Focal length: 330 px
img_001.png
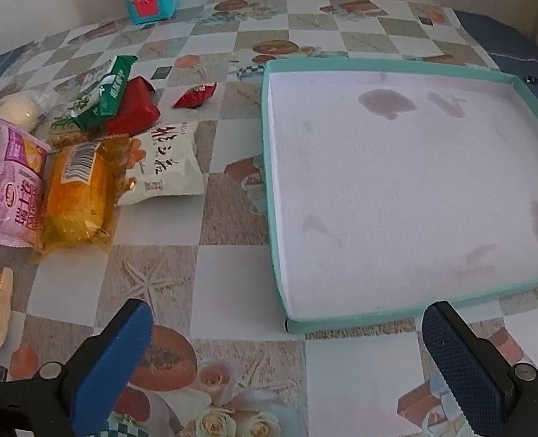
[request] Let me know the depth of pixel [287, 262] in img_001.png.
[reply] Roughly 20.0 cm.
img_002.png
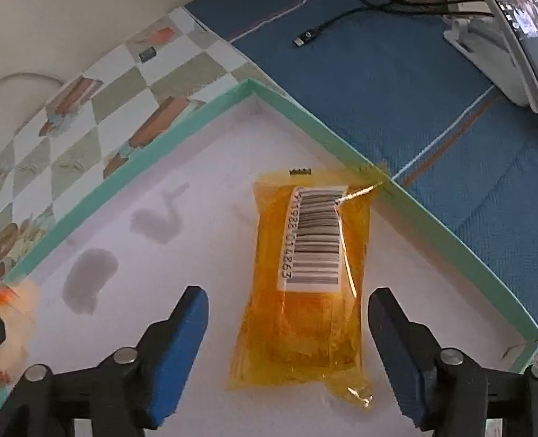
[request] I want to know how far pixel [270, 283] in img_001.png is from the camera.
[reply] Roughly 19.4 cm.
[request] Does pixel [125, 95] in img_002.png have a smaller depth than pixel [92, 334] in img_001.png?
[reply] No.
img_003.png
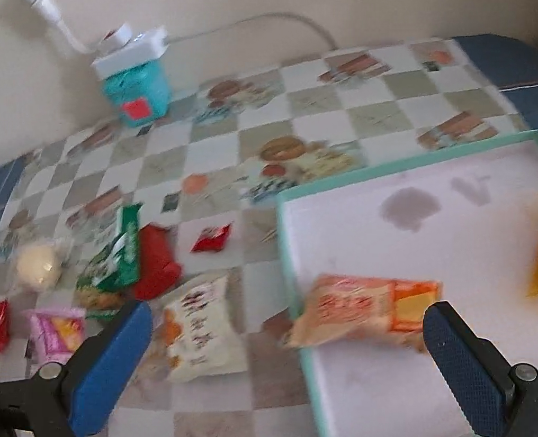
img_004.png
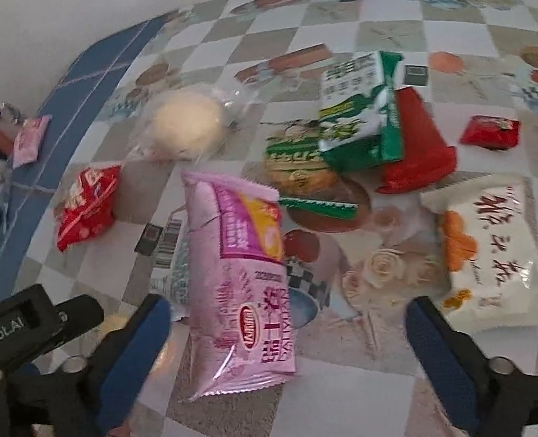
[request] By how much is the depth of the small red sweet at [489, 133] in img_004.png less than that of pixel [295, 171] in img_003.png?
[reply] 16.4 cm.
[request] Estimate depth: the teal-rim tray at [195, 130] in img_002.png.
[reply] Roughly 21.5 cm.
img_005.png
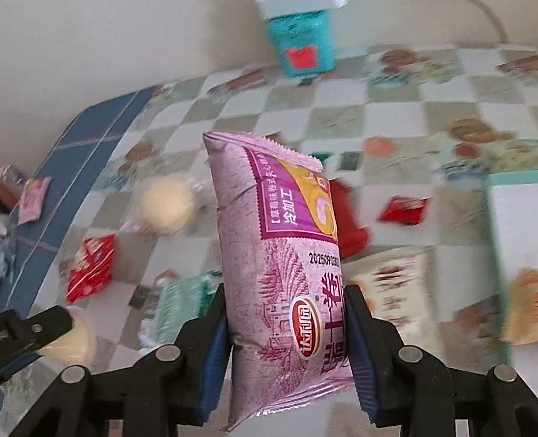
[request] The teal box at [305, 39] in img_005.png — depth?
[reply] Roughly 37.4 cm.
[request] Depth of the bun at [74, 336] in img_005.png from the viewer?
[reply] Roughly 18.0 cm.
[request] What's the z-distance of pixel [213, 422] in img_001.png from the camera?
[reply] Roughly 15.1 cm.
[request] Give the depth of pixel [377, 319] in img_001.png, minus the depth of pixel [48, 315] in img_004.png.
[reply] 6.3 cm.
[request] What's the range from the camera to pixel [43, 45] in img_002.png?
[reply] Roughly 31.0 cm.
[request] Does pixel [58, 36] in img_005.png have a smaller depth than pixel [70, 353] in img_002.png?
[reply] No.
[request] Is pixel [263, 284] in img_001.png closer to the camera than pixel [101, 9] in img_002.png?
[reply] Yes.
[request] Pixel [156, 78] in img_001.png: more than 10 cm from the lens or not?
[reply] Yes.
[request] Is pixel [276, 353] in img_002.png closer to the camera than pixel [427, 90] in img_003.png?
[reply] Yes.
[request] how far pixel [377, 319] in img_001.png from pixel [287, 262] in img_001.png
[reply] Roughly 6.6 cm.
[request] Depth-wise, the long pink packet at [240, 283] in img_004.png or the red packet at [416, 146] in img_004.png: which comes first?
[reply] The long pink packet.
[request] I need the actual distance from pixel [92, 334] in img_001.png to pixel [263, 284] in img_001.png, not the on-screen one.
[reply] Roughly 11.7 cm.
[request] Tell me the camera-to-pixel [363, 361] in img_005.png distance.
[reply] Roughly 8.0 cm.
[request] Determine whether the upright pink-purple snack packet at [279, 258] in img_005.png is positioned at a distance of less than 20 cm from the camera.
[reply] Yes.
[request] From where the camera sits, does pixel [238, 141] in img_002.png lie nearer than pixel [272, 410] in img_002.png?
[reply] No.
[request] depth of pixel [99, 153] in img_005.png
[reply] Roughly 49.9 cm.
